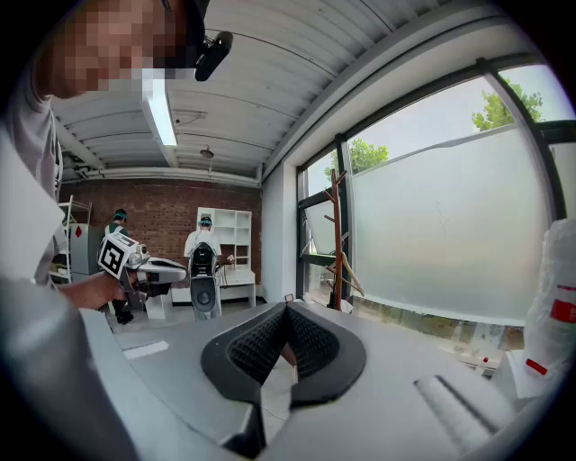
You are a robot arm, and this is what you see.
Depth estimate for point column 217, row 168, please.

About 264.4 centimetres

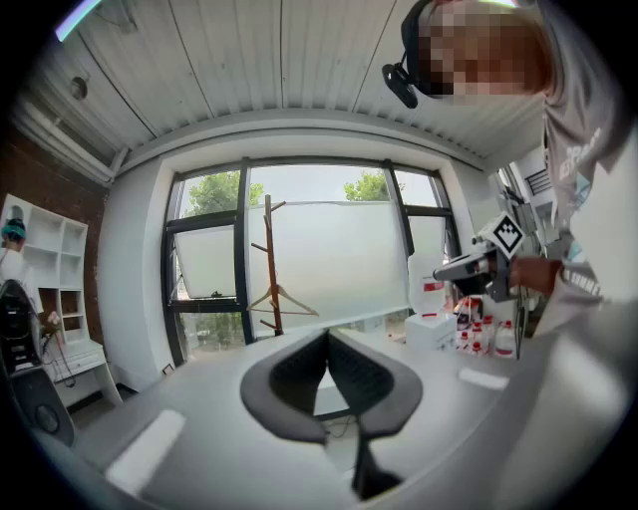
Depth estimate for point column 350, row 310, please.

About 138.9 centimetres

